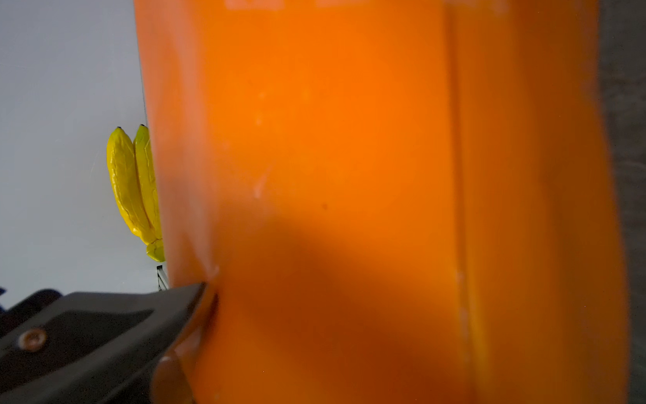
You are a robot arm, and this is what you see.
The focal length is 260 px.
Q1. From the camera's point of view, is point (173, 298) more than 4 cm away?
A1. yes

Q2. Tell me how far into the scene point (44, 235) sits, measured from the camera. I need it in cm.
A2. 53.1 cm

Q3. Could you estimate how far point (108, 39) is from the camera (cm)?
A3. 51.7 cm

Q4. Report the depth value at point (644, 187). I need it in cm.
A4. 5.9 cm

Q5. Could you check if point (53, 87) is closer to the camera than 120 cm?
A5. yes

